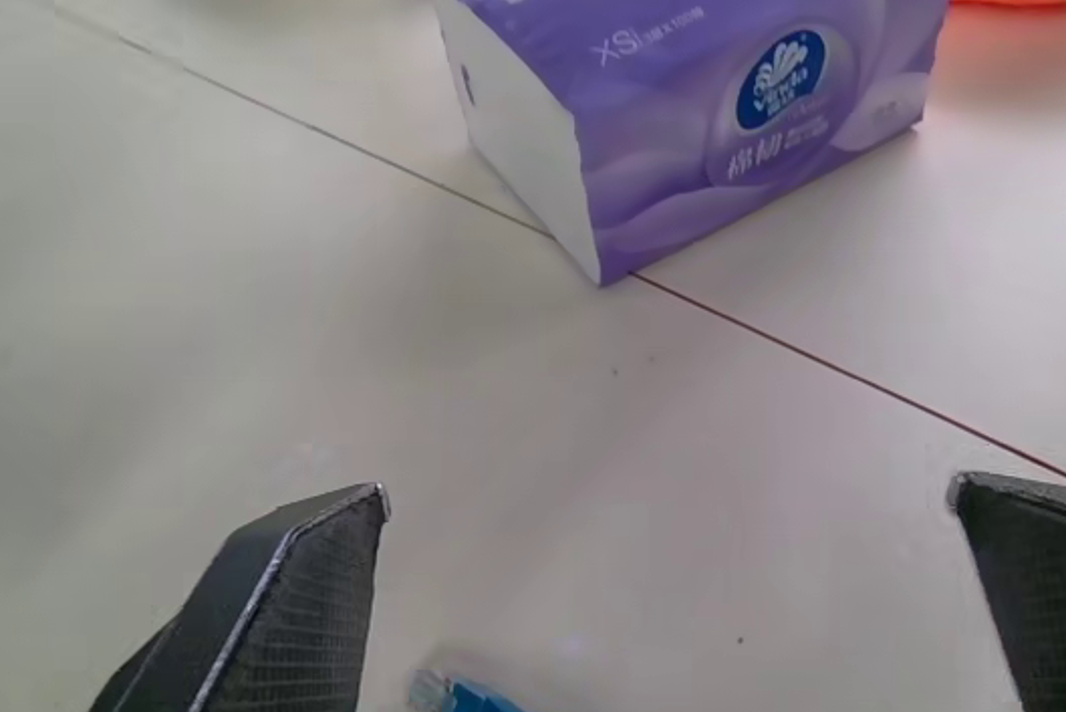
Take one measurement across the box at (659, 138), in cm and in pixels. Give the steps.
True size ≈ 13.7 cm
Opposite edges: (472, 138), (889, 138)
Size in the image = 889 − 472 = 417 px
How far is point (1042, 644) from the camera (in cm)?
8.3
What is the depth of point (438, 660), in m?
0.181
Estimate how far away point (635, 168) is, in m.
0.213
